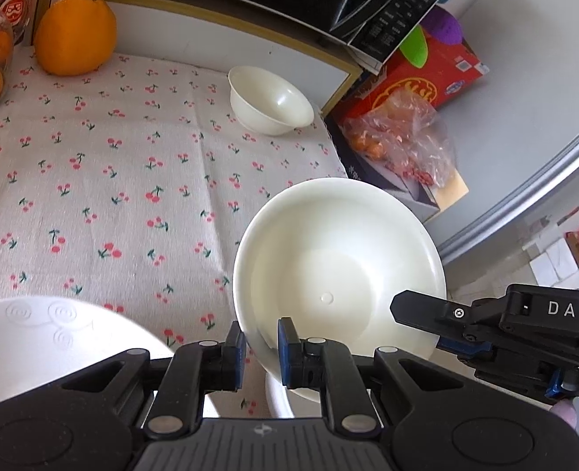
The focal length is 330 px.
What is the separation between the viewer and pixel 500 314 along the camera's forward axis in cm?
11.5

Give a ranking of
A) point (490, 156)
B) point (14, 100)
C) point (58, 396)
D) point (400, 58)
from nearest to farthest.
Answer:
point (58, 396)
point (14, 100)
point (400, 58)
point (490, 156)

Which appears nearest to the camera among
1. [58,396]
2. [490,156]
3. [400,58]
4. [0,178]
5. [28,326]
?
[58,396]

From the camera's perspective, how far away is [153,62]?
13.65 inches

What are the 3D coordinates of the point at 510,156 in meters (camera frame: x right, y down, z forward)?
(0.516, -0.187, 0.618)

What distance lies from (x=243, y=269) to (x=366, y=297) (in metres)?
0.076

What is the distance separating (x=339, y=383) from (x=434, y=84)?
74.0cm

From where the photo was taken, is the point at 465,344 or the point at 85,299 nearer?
the point at 465,344

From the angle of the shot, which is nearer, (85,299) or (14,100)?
(85,299)

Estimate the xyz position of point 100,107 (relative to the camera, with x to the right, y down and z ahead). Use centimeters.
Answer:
(-18.3, -12.9, 26.6)

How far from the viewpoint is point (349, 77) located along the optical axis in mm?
505

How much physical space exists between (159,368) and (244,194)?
23.6cm

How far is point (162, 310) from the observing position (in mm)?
207

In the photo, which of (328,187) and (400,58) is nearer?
(328,187)

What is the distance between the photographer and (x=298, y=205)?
6.81 inches

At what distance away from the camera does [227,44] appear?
0.392 metres

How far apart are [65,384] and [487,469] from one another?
97mm

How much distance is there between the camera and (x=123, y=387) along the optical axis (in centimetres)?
6.6

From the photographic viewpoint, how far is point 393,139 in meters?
0.622

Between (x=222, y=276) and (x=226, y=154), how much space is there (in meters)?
0.137

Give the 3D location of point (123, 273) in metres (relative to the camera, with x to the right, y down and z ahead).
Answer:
(-0.114, 0.025, 0.205)

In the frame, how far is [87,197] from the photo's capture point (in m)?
0.216

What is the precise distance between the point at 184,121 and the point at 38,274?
0.214 metres
